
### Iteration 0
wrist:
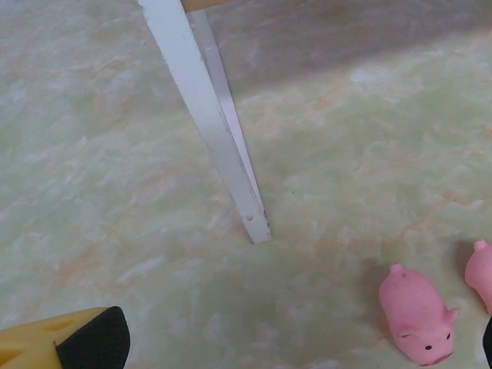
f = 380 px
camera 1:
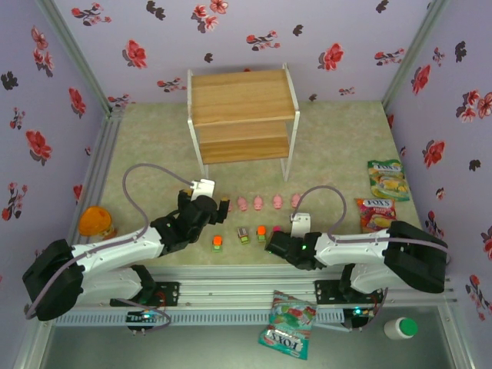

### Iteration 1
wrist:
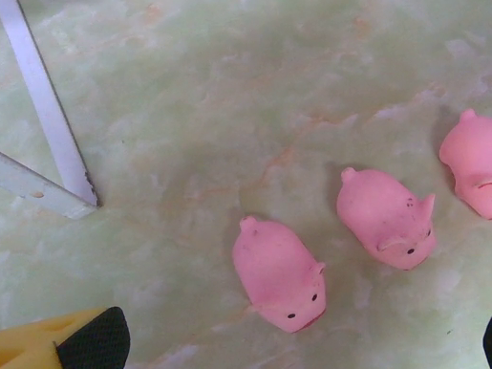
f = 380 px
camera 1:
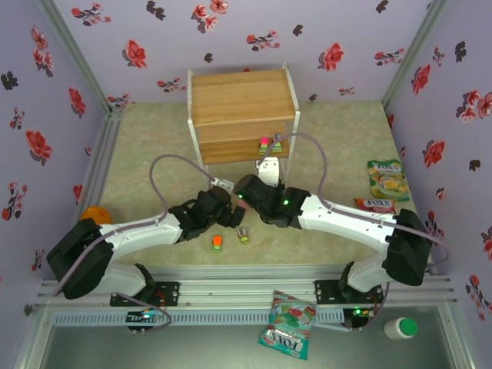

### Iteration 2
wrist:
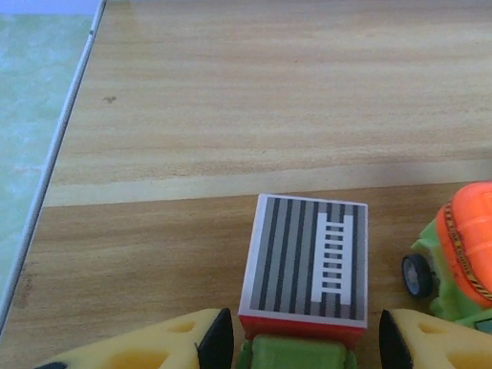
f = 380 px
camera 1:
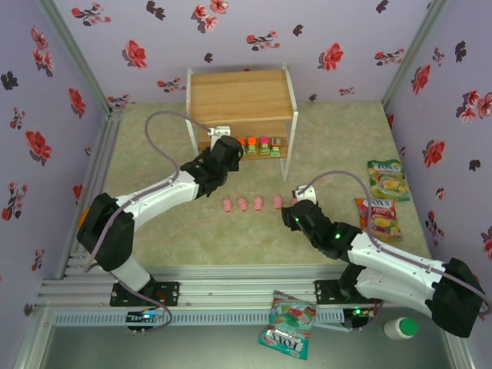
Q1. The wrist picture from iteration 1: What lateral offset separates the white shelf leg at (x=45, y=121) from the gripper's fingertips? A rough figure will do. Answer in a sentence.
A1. In the left-right direction, the white shelf leg at (x=45, y=121) is displaced from the claw by 5 in to the left.

